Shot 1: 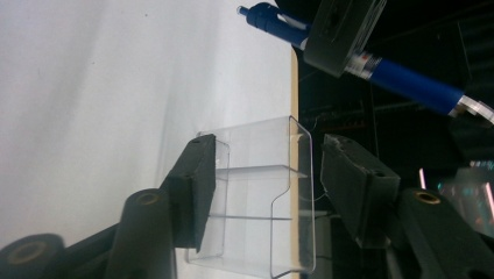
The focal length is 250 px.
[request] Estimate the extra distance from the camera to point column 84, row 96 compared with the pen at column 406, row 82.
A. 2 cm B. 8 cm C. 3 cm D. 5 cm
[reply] D
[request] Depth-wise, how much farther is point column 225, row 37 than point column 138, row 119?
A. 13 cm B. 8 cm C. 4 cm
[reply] A
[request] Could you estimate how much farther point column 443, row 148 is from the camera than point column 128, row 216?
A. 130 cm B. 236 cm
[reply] A
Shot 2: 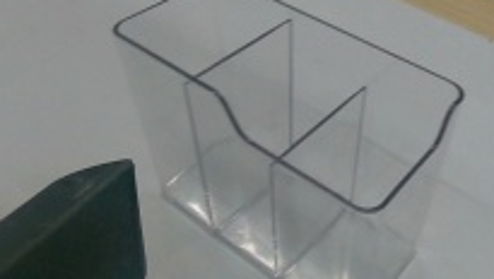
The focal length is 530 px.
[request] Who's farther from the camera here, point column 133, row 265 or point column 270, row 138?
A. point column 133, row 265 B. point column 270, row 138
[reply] B
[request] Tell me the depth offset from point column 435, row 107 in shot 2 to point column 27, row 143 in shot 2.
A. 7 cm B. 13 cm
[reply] B
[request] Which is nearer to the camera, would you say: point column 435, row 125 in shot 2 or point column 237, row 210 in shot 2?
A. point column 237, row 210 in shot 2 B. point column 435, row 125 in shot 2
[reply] B
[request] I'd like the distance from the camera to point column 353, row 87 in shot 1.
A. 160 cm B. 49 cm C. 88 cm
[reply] A
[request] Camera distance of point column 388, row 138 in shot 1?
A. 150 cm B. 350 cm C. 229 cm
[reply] A
